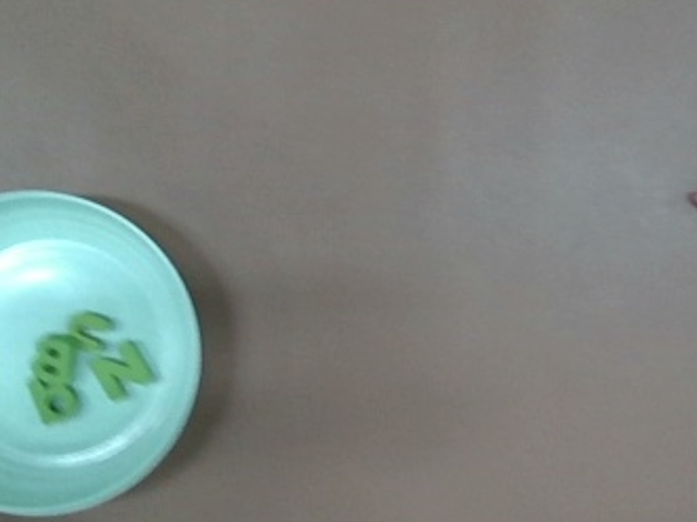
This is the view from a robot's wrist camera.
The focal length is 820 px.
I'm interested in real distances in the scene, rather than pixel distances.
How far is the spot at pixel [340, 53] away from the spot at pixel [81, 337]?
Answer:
24.6 cm
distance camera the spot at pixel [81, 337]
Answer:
55.0 cm
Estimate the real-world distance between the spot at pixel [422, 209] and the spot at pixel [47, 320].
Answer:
25.1 cm
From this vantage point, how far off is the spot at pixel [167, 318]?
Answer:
54.4 cm
